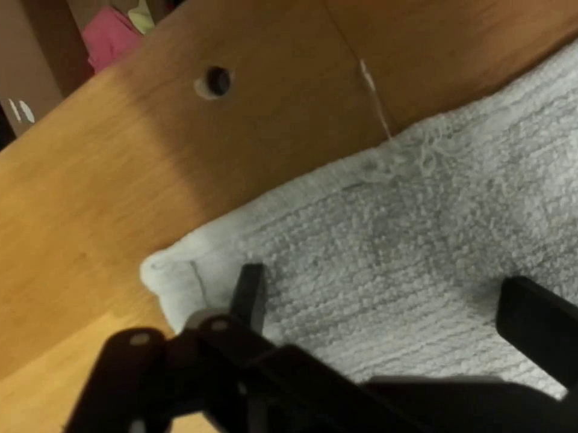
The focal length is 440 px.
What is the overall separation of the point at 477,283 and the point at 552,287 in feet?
0.080

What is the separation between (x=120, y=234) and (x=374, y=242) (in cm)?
9.0

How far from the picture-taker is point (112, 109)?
0.479 feet

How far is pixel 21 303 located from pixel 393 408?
153 millimetres

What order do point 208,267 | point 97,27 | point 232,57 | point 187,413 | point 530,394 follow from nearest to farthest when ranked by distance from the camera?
1. point 530,394
2. point 187,413
3. point 232,57
4. point 208,267
5. point 97,27

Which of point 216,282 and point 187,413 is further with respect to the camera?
point 216,282

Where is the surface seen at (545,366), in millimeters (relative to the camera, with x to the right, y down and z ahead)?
(78, 46, 132)

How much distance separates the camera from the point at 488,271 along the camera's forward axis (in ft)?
0.484

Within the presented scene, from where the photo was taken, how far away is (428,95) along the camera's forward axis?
0.134 metres

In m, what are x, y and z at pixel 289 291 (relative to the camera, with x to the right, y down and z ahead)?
(0.000, 0.027, 0.158)

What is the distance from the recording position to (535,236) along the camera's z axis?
143 millimetres

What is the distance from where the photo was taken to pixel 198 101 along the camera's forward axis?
14.2 centimetres

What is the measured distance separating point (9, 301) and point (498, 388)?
170 millimetres

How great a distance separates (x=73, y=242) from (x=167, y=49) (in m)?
0.077

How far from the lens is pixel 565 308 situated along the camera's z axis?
0.124 metres

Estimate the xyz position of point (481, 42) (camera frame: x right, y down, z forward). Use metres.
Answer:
(0.056, -0.051, 0.128)

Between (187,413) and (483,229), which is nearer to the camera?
(187,413)

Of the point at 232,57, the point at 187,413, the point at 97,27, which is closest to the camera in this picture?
the point at 187,413

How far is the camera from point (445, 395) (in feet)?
0.297

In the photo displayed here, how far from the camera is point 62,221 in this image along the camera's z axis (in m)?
0.160

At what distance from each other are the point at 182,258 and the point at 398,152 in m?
0.082

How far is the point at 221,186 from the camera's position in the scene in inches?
5.88

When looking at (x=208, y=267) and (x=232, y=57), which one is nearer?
(x=232, y=57)
